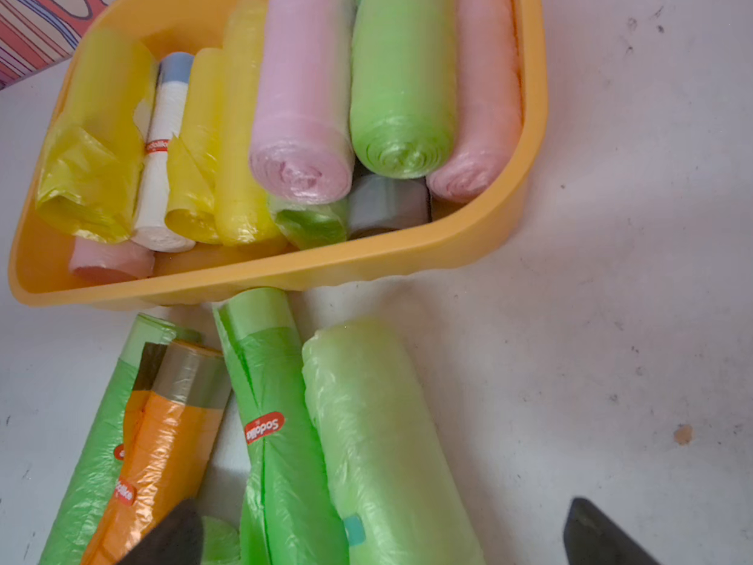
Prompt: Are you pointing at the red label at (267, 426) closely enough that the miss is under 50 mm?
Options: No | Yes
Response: No

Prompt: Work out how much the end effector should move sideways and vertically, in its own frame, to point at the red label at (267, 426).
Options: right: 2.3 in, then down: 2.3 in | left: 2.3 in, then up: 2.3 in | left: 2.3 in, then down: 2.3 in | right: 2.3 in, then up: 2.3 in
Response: left: 2.3 in, then down: 2.3 in

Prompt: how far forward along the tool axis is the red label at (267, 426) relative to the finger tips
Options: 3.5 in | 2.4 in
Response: 3.5 in

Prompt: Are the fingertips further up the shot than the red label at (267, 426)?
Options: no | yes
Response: no

